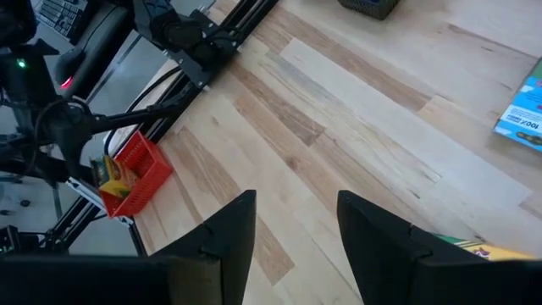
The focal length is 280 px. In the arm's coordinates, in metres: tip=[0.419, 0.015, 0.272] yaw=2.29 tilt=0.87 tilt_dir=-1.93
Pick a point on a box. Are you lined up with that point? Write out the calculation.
Box: pixel (518, 126)
Spot straight below the gripper: (393, 244)
Gap right in the image ≈ 0.145 m
Gap up in the image ≈ 0.114 m
Image right, in the arm's axes = (cos(yaw), sin(yaw)) = (cos(2.29), sin(2.29)) = (-0.659, 0.752)
Image up, in the arm's axes = (-sin(yaw), cos(yaw)) = (-0.752, -0.659)
Move = gap right × image right + gap up × image up = 0.145 × (-0.659, 0.752) + 0.114 × (-0.752, -0.659) = (-0.181, 0.034) m
Goal = tip + move = (0.419, 0.015) + (-0.181, 0.034) = (0.238, 0.049) m
Length of the move = √((-0.181)² + 0.034²) = 0.184 m
Lined up (within 0.02 m)? 0.184 ≥ 0.02, so no
